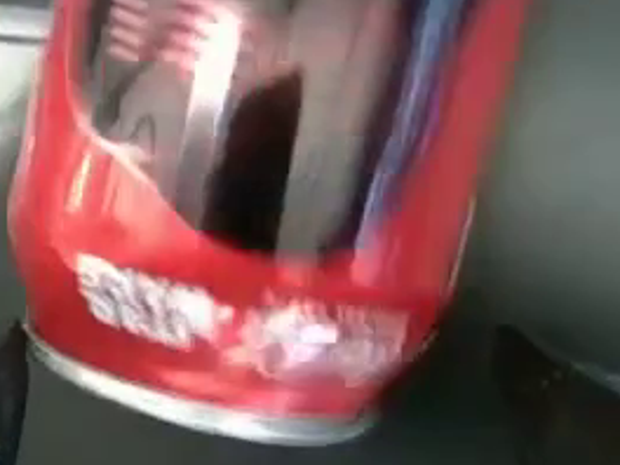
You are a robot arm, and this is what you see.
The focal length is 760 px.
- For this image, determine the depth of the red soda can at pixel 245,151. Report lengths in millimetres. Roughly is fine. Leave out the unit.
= 90
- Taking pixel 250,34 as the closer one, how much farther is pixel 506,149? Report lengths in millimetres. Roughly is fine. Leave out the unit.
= 55
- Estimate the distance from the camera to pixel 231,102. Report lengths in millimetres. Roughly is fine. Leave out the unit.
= 90
